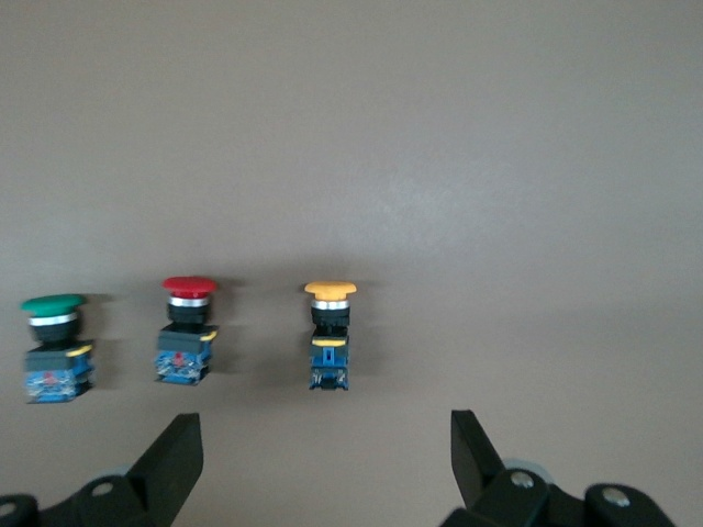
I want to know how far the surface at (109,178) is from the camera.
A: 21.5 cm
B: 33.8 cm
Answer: B
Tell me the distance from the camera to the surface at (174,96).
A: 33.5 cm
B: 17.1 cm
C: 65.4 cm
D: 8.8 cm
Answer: A
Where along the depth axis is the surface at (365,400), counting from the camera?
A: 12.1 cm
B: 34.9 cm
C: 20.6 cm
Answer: B
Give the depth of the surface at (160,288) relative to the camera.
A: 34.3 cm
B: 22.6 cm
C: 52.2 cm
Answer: A
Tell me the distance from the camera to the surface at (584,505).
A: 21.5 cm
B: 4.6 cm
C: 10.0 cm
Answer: C
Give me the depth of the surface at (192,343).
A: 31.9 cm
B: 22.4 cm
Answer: A
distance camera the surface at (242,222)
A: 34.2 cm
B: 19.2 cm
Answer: A
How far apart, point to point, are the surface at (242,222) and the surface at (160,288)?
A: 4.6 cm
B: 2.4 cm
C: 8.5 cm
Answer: C
